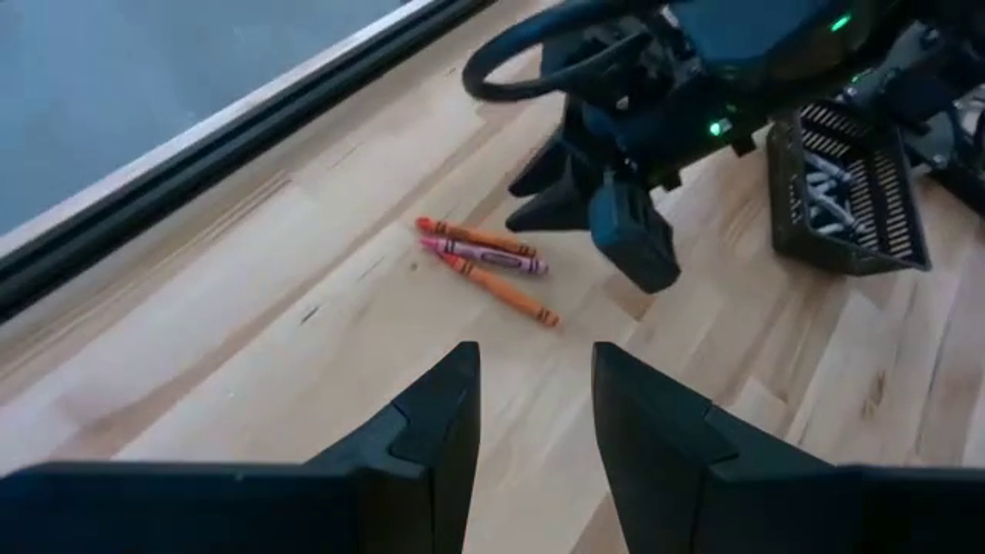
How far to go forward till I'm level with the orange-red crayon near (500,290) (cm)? Approx. 22.3 cm.
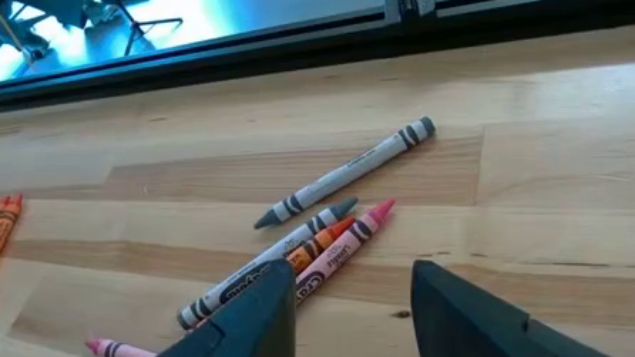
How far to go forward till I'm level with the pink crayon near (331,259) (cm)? Approx. 7.2 cm.
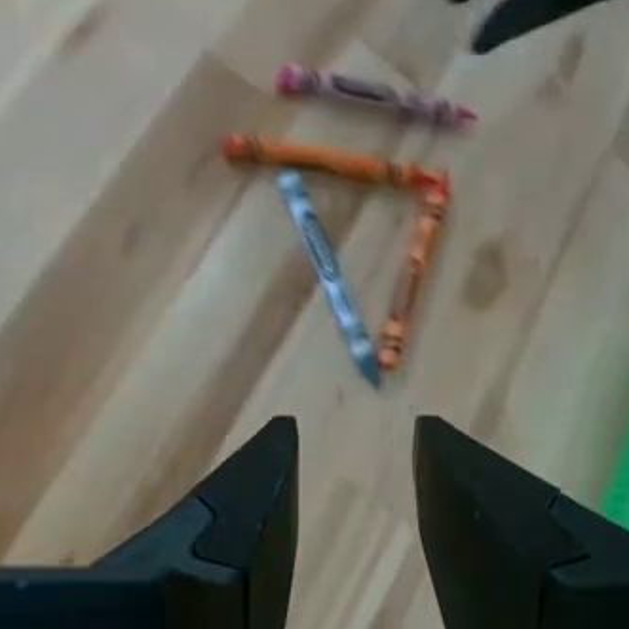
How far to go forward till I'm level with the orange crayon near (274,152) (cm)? Approx. 16.0 cm.
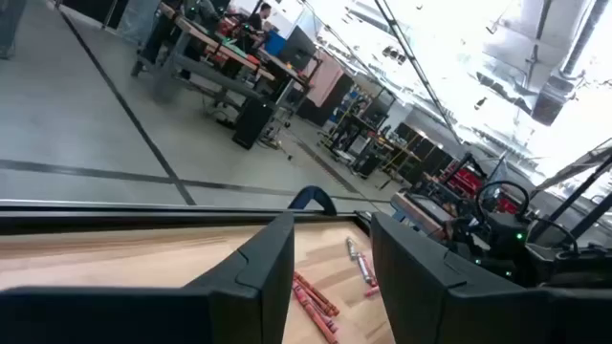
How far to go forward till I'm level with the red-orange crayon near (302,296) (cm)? Approx. 23.5 cm.
